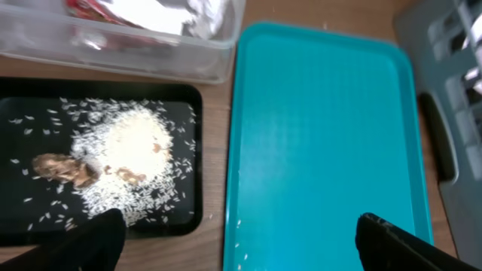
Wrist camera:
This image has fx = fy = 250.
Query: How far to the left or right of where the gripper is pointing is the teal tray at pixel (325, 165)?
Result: 12.4 centimeters right
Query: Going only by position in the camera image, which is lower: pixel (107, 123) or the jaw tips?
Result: the jaw tips
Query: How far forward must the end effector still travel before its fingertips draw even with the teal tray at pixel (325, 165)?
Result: 23.5 centimeters
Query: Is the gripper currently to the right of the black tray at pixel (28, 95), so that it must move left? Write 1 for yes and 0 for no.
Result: 1
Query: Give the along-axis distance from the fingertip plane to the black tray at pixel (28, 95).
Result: 22.9 centimeters
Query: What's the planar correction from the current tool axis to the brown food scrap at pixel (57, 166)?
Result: 21.0 centimeters left, 8.1 centimeters down
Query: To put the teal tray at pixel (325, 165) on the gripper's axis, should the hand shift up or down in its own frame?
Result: down
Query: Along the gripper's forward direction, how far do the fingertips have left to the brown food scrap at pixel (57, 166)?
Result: 16.2 centimeters
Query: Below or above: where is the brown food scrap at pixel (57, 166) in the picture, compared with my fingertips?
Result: above
